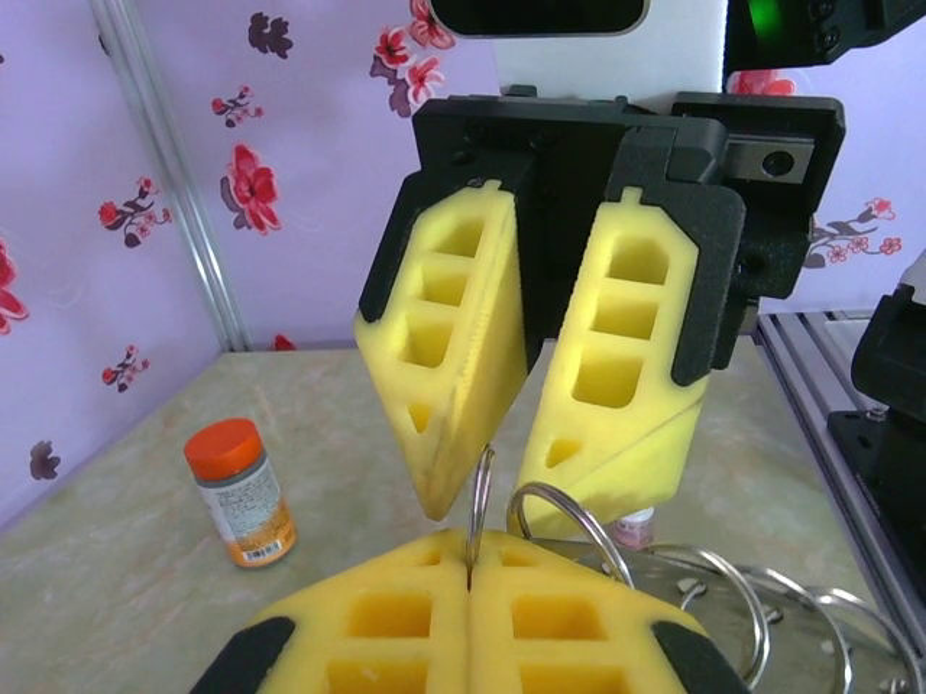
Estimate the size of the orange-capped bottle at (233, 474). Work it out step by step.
Physical size ~ 11.5 cm
Opposite edges: (213, 423), (269, 563)
Apparent size = sqrt((269 - 213)**2 + (563 - 423)**2) = 151 px
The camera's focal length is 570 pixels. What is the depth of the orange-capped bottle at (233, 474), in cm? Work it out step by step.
Distance = focal length * physical size / apparent size = 570 * 11.5 / 151 = 43.4 cm
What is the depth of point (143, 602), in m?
0.427
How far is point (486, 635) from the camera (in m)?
0.062
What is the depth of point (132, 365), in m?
0.702
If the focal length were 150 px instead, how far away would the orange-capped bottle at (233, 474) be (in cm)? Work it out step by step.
Distance = focal length * physical size / apparent size = 150 * 11.5 / 151 = 11.4 cm
